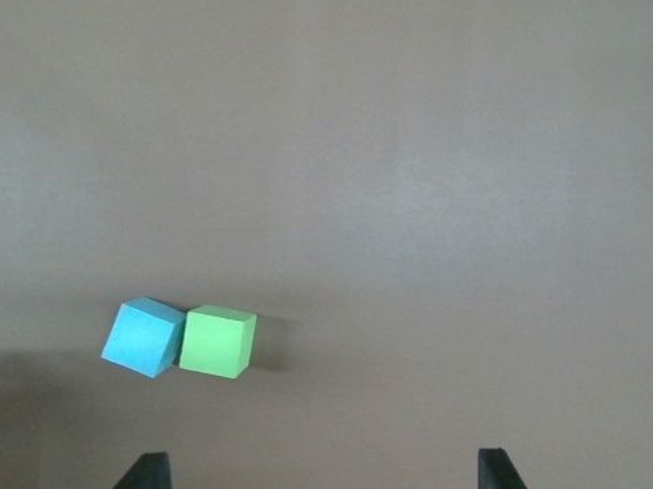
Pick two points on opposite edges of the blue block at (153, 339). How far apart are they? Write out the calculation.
True size ~ 7.1 cm
Endpoints: (113, 323), (179, 349)
Size in the image = sqrt((179 - 113)**2 + (349 - 323)**2) = 71 px
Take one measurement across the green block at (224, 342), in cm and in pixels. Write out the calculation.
True size ~ 7.0 cm
Endpoints: (184, 335), (251, 347)
Size in the image = sqrt((251 - 184)**2 + (347 - 335)**2) = 68 px
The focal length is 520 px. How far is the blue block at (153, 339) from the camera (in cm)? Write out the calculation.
Distance from the camera = focal length * true size / size in the image = 520 * 7.1 / 71 = 52.0 cm
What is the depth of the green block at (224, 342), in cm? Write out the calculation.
Distance from the camera = focal length * true size / size in the image = 520 * 7.0 / 68 = 53.5 cm
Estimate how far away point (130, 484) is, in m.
0.128
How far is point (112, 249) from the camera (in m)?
0.590
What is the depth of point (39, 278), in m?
0.590
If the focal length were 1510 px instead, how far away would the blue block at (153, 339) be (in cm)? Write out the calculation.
Distance from the camera = focal length * true size / size in the image = 1510 * 7.1 / 71 = 151.0 cm
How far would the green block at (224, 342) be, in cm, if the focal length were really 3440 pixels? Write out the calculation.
Distance from the camera = focal length * true size / size in the image = 3440 * 7.0 / 68 = 354.1 cm
